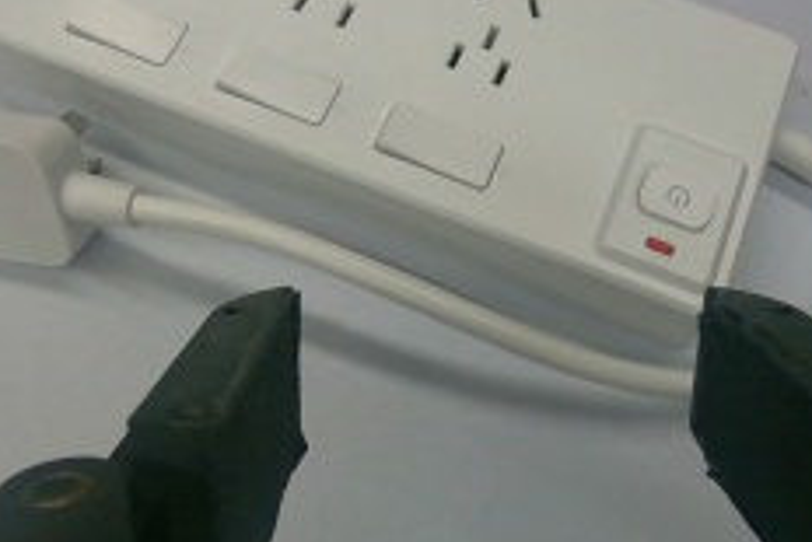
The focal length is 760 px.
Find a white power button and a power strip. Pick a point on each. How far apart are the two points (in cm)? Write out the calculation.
White power button: pixel (673, 197), depth ≈ 18.0 cm
Power strip: pixel (400, 64), depth ≈ 19.3 cm
Offset across the image ≈ 7.4 cm
Depth offset = 19.3 − 18.0 = 1.3 cm
Total distance = √(offset across the image² + depth offset²) = √(7.4² + 1.3²) = 7.5 cm
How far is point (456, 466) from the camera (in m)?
0.185
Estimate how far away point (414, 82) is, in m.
0.191
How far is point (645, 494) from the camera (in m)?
0.184
